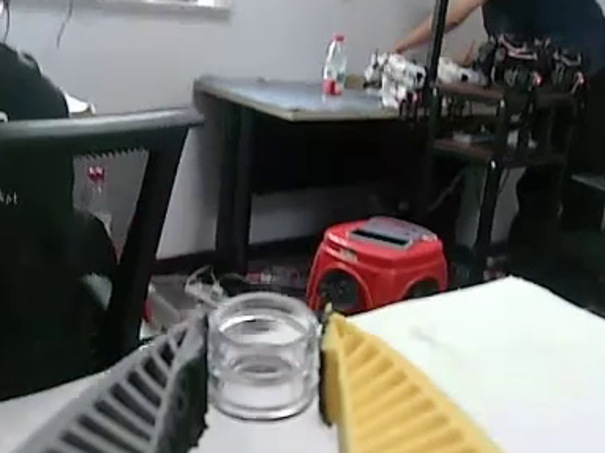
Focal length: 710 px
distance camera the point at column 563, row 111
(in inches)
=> Approx. 78.2 inches
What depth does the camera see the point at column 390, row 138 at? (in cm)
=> Approx. 241.0 centimetres
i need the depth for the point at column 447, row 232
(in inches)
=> Approx. 84.7 inches
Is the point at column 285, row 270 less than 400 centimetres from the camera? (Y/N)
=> Y
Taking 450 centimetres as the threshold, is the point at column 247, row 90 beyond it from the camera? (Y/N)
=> N
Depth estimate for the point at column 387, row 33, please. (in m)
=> Approx. 2.468 metres
